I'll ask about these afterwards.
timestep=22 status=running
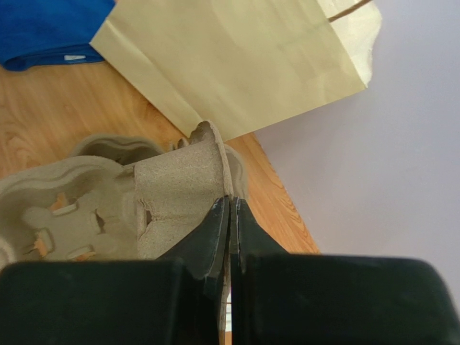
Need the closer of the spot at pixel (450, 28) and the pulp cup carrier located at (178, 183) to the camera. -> The pulp cup carrier located at (178, 183), it seems.
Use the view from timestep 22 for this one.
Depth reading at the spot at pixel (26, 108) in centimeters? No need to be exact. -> Around 36 centimetres.
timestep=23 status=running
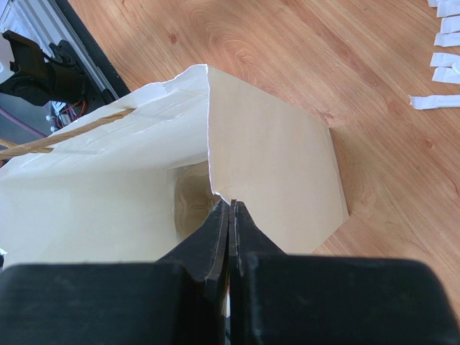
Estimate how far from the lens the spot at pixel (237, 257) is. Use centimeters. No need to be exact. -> Looks like 8 centimetres.
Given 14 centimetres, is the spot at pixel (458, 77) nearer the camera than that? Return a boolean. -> false
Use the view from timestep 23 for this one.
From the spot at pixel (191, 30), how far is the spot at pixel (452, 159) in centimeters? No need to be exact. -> 38 centimetres
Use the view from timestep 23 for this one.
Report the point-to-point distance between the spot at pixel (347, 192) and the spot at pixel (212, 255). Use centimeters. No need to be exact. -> Close to 32 centimetres.
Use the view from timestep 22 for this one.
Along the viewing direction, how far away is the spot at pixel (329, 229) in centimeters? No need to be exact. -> 54 centimetres from the camera.
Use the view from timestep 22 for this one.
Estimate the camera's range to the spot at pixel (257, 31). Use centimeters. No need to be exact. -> Looks like 29 centimetres.
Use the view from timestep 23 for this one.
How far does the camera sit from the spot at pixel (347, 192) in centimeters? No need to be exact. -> Estimated at 36 centimetres.
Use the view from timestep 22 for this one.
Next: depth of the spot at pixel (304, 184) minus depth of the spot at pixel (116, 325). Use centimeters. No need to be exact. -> About 50 centimetres.
